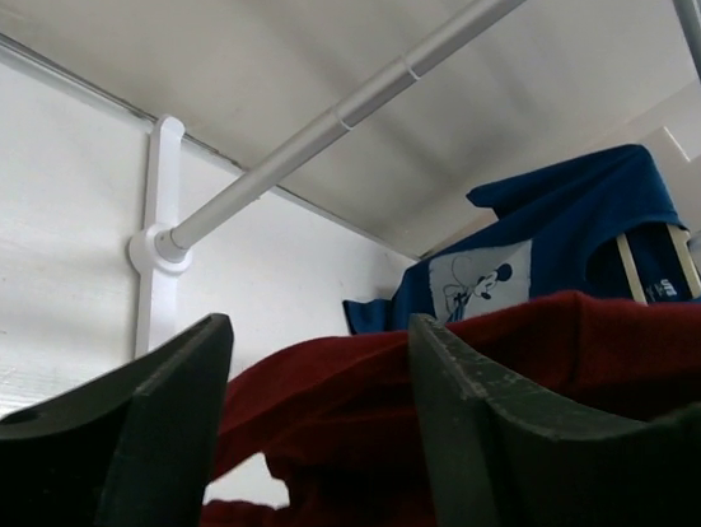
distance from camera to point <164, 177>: 0.536 m
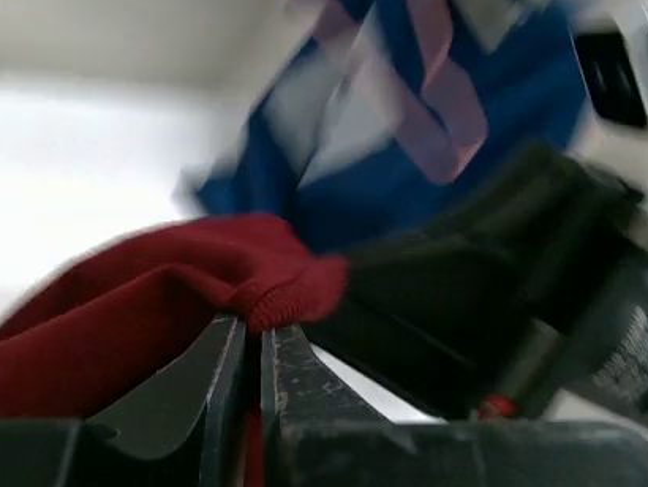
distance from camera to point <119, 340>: 0.150 m
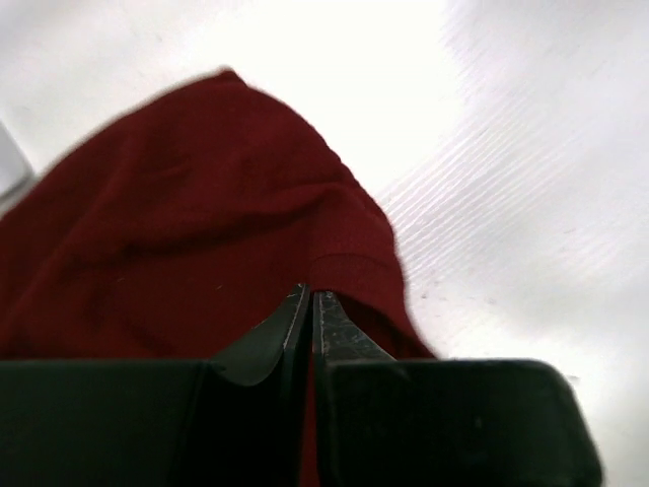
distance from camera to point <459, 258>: 0.196 m
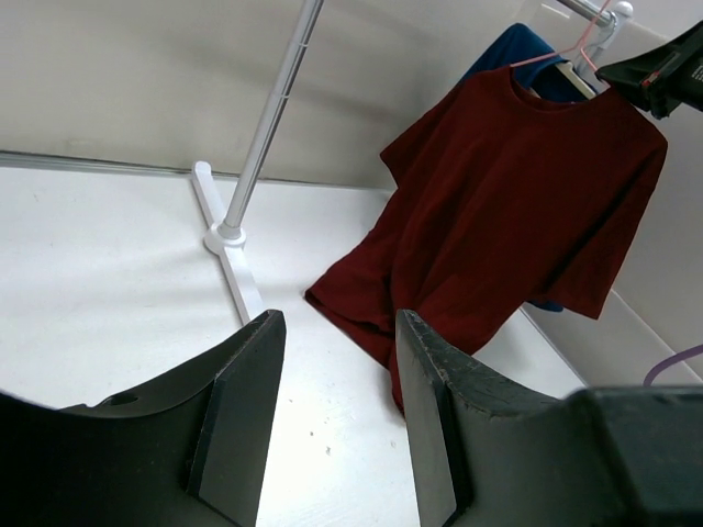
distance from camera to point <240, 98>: 0.733 m
